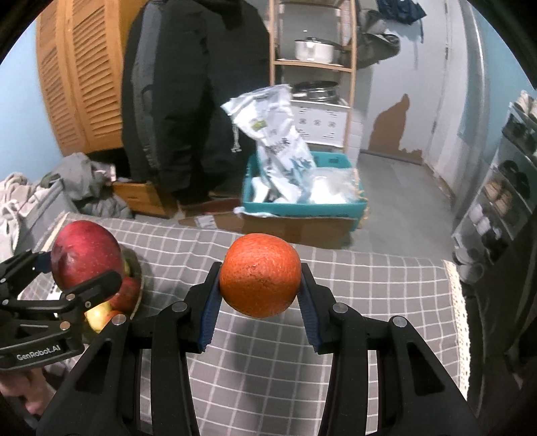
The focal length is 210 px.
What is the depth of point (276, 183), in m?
0.591
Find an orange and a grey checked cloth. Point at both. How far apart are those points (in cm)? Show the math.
Orange: at (260, 271), depth ≈ 9.0 cm
Grey checked cloth: at (260, 379), depth ≈ 24.5 cm
Difference in the image plane ≈ 22.2 cm
Depth difference = 24.5 - 9.0 = 15.5 cm
Distance = sqrt(difference in the image plane^2 + depth difference^2) = sqrt(22.2^2 + 15.5^2) = 27.1 cm
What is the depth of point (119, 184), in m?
0.886
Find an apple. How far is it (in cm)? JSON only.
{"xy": [84, 250], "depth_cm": 10.7}
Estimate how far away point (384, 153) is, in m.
1.447
